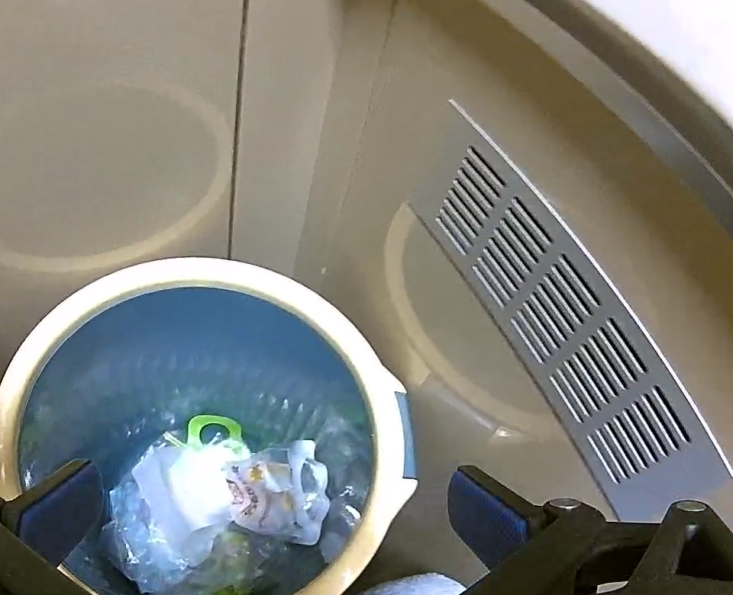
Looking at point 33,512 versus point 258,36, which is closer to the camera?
point 33,512

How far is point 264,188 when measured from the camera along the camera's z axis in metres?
0.435

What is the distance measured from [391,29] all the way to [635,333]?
0.691ft

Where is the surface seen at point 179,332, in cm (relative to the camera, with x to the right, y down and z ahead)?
(-15.2, 2.8, 44.7)

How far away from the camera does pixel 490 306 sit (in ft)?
1.040

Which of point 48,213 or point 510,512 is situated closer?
point 510,512

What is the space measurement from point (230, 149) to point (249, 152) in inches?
0.64

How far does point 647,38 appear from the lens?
0.523 feet

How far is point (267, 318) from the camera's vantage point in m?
0.437

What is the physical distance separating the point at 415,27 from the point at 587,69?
11.5 cm

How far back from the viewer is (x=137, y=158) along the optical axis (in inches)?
13.25

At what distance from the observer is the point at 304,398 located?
48.2 cm

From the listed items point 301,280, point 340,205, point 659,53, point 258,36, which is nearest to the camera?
point 659,53

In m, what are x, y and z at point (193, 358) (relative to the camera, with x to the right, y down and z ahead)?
(-0.150, 0.052, 0.480)

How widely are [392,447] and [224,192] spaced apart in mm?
222

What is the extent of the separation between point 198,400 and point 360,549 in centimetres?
26.5

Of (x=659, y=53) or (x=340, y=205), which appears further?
(x=340, y=205)

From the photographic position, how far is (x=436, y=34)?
10.91 inches

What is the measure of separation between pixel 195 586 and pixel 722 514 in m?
0.463

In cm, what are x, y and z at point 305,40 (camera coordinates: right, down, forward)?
(-3.4, -16.5, 33.9)

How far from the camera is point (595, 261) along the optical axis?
0.242m

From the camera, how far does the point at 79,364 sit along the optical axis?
15.81 inches

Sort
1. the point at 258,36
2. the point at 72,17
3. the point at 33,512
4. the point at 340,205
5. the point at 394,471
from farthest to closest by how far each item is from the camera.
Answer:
the point at 340,205, the point at 394,471, the point at 258,36, the point at 72,17, the point at 33,512
